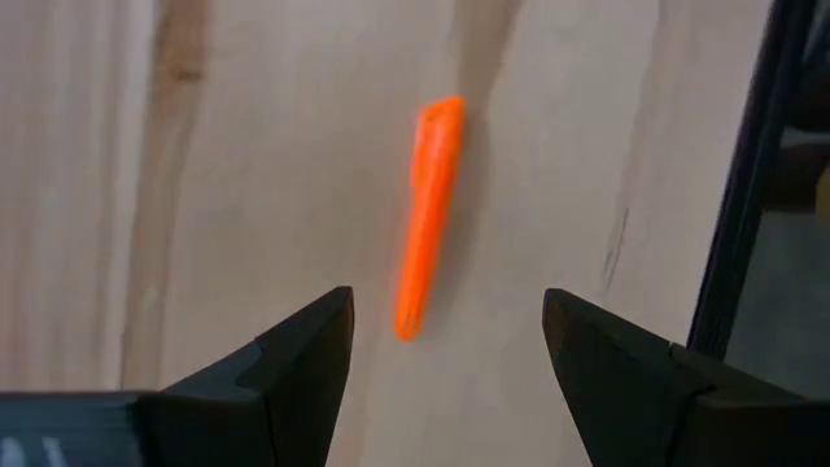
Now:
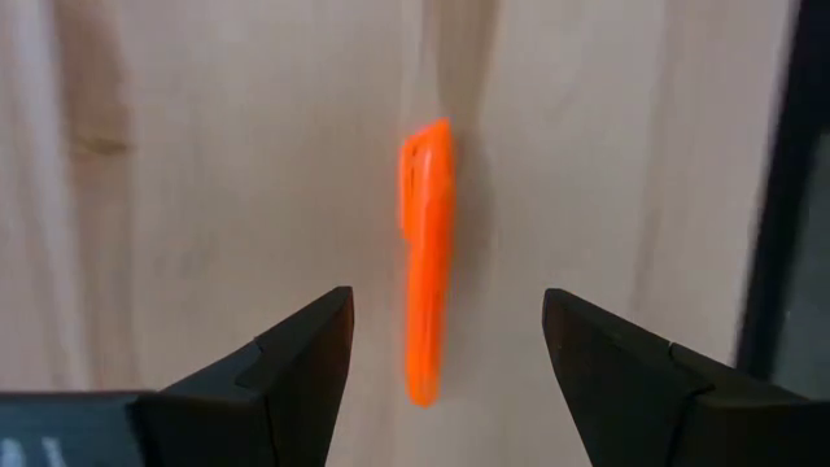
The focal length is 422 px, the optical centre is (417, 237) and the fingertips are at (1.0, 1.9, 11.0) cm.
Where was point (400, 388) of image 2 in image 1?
[388, 323]
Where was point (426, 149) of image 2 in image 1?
[440, 121]
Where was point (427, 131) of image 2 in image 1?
[443, 104]
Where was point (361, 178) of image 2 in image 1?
[383, 134]
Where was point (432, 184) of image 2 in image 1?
[440, 158]
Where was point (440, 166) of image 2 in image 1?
[449, 142]
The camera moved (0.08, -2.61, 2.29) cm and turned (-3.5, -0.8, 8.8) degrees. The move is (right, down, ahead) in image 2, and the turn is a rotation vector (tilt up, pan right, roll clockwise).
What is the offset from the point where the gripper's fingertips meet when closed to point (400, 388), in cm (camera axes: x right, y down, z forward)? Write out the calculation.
In image 1: (388, 323)
Lens distortion: small
Corrected for the turn = (388, 323) rotated by (3.5, 0.8, -8.8) degrees = (406, 299)
Parallax in y = 299 - 388 = -89 px
Pixels from centre = 299 - 237 = 62 px
Depth = (focal length · move down - pixels from centre · move ahead) / parallax = (422 · (-2.61) - 62 · 2.29) / (-89) = (-1101.42 - 141.98) / (-89) = -1243.4 / (-89) = 14.0 cm
Right of the camera = (x - centre x) · depth / focal length = (400 - 417) · 14.0 / 422 = -0.6 cm
Down from the camera = (y - centre y) · depth / focal length = (388 - 237) · 14.0 / 422 = 5.0 cm
From the fingertips = (right, down, depth) - fingertips = (-0.6, 5.0, 14.0) - (1.0, 1.9, 11.0) = (-1.6, 3.1, 3.0) cm
Between the fingers? no
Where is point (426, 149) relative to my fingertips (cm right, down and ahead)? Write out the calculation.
In image 1: (440, 121)
Lens distortion: small
Corrected for the turn = (440, 121) rotated by (3.5, 0.8, -8.8) degrees = (426, 90)
Parallax in y = 90 - 149 = -59 px
Pixels from centre = 90 - 237 = -147 px
Depth = (focal length · move down - pixels from centre · move ahead) / parallax = (422 · (-2.61) - (-147) · 2.29) / (-59) = (-1101.42 - (-336.63)) / (-59) = -764.79 / (-59) = 13.0 cm
Right of the camera = (x - centre x) · depth / focal length = (426 - 417) · 13.0 / 422 = 0.3 cm
Down from the camera = (y - centre y) · depth / focal length = (149 - 237) · 13.0 / 422 = -2.7 cm
From the fingertips = (right, down, depth) - fingertips = (0.3, -2.7, 13.0) - (1.0, 1.9, 11.0) = (-0.7, -4.6, 2.0) cm
Between the fingers? no
